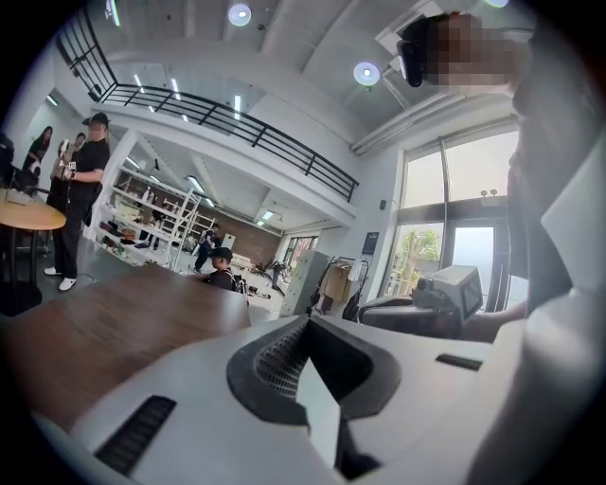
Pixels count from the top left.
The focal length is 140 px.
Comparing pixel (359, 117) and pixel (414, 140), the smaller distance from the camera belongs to pixel (414, 140).
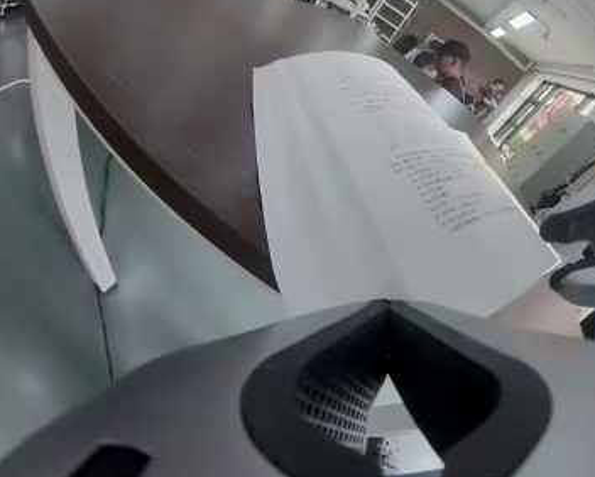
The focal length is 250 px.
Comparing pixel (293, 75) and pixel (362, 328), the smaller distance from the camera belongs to pixel (362, 328).
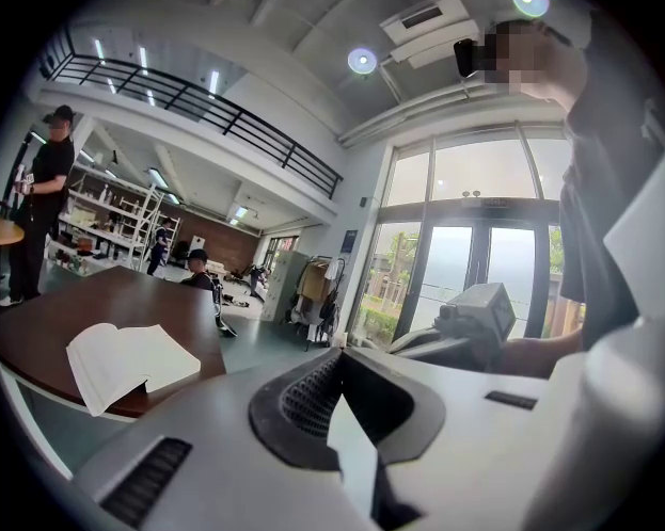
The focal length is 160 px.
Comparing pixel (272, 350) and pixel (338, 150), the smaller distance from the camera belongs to pixel (272, 350).
